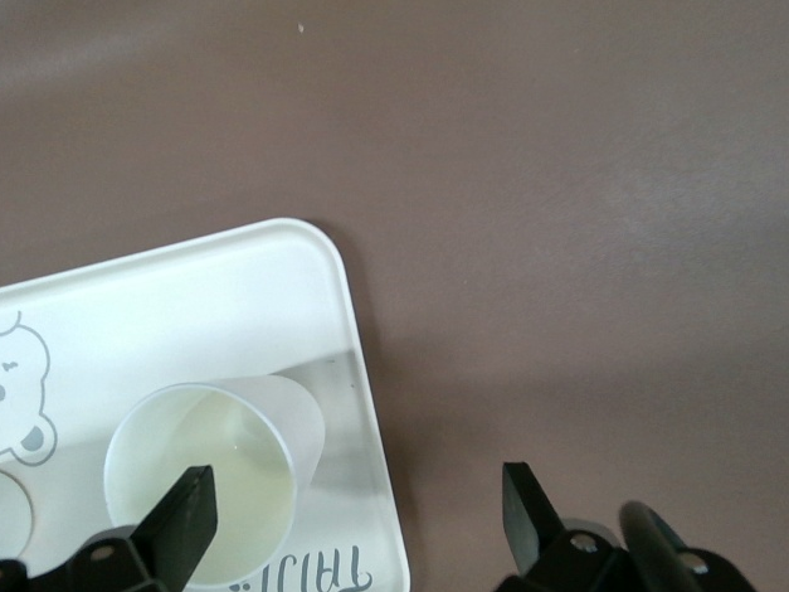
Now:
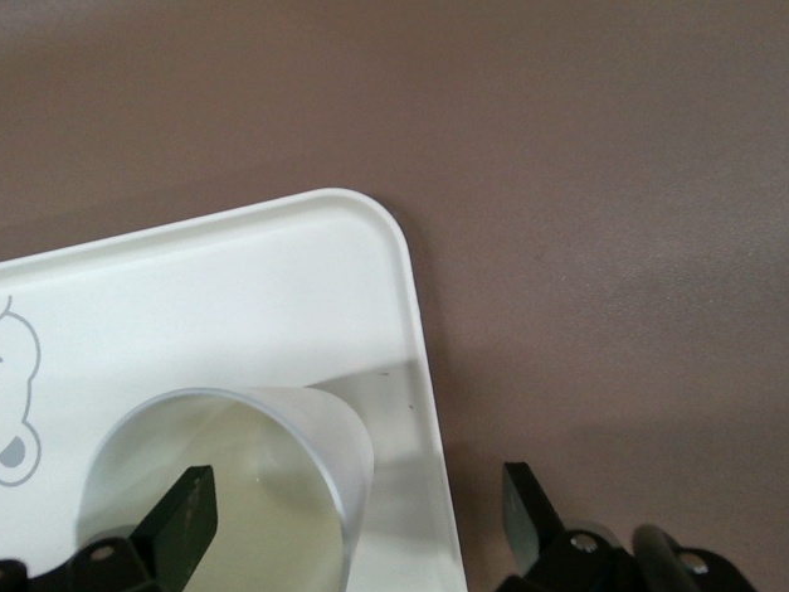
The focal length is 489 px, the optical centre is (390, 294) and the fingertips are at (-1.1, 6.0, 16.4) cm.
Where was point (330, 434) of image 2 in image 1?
[289, 412]
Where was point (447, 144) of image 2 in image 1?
[372, 177]
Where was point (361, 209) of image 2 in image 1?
[305, 234]
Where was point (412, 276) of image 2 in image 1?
[347, 286]
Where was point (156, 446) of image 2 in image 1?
[155, 429]
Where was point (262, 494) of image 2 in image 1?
[239, 458]
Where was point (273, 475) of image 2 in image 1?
[247, 442]
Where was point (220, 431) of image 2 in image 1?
[204, 410]
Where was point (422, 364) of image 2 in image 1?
[358, 354]
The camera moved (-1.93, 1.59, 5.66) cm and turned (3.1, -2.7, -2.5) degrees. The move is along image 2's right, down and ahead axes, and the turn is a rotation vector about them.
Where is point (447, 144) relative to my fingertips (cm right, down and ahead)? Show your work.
Match in image 1: (372, 177)
Lens distortion: small
With the camera's turn undone = (372, 177) rotated by (-3.1, 2.7, 2.5) degrees = (400, 205)
Disparity in y = 205 - 144 = 61 px
Pixels from centre = 205 - 294 = -89 px
Depth = (focal length · move down - pixels from centre · move ahead) / disparity = (489 · 1.59 - (-89) · 5.66) / 61 = (777.51 - (-503.74)) / 61 = 1281.25 / 61 = 21.0 cm
Right of the camera = (x - centre x) · depth / focal length = (447 - 390) · 21.0 / 489 = 2.4 cm
Down from the camera = (y - centre y) · depth / focal length = (144 - 294) · 21.0 / 489 = -6.4 cm
Offset = (right, down, depth) - fingertips = (2.4, -6.4, 21.0) - (-1.1, 6.0, 16.4) = (3.5, -12.4, 4.6) cm
Between the fingers? no
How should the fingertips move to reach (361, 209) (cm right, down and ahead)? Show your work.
Match in image 1: (305, 234)
Lens distortion: small
With the camera's turn undone = (305, 234) rotated by (-3.1, 2.7, 2.5) degrees = (331, 258)
Disparity in y = 258 - 209 = 49 px
Pixels from centre = 258 - 294 = -36 px
Depth = (focal length · move down - pixels from centre · move ahead) / disparity = (489 · 1.59 - (-36) · 5.66) / 49 = (777.51 - (-203.76)) / 49 = 981.27 / 49 = 20.0 cm
Right of the camera = (x - centre x) · depth / focal length = (361 - 390) · 20.0 / 489 = -1.2 cm
Down from the camera = (y - centre y) · depth / focal length = (209 - 294) · 20.0 / 489 = -3.5 cm
Offset = (right, down, depth) - fingertips = (-1.2, -3.5, 20.0) - (-1.1, 6.0, 16.4) = (-0.1, -9.5, 3.6) cm
Between the fingers? no
